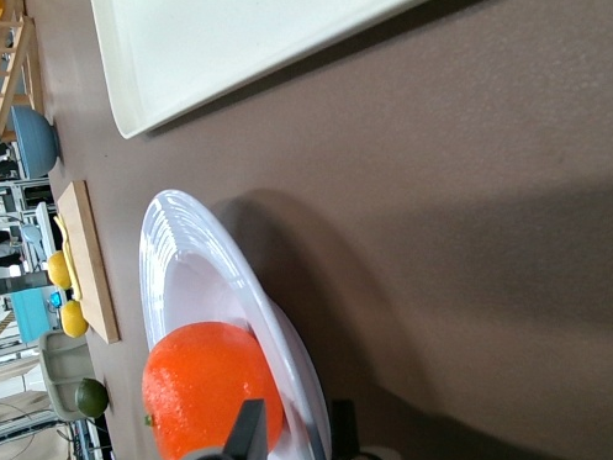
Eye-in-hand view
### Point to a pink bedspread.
no pink bedspread visible

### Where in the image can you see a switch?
no switch visible

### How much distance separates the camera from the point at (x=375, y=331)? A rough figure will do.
16 cm

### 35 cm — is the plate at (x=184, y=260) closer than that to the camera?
yes

